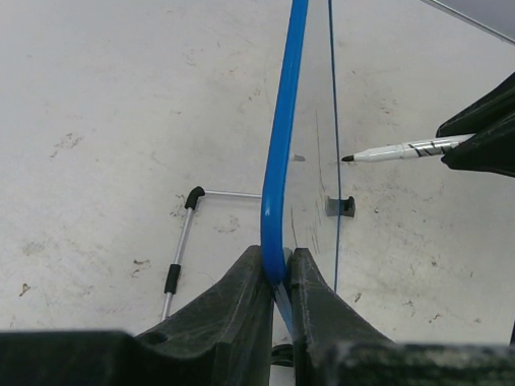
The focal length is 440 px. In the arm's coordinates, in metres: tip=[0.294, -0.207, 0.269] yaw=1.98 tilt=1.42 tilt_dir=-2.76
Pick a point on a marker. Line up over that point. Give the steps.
Marker: at (431, 147)
Where the gripper would land: (231, 381)
Error right in the image: about 0.094 m
Error up in the image: about 0.098 m
Image right, in the arm's axes = (cos(yaw), sin(yaw)) = (cos(1.98), sin(1.98)) = (-0.398, 0.917)
Image up, in the arm's axes = (-sin(yaw), cos(yaw)) = (-0.917, -0.398)
Move = error right * image right + error up * image up = 0.094 * (-0.398, 0.917) + 0.098 * (-0.917, -0.398) = (-0.127, 0.047) m
Target = tip + move = (0.294, -0.207) + (-0.127, 0.047) = (0.167, -0.160) m
Length of the move = sqrt((-0.127)^2 + 0.047^2) = 0.135 m
Lined up already (within 0.02 m)? 0.135 >= 0.02, so no
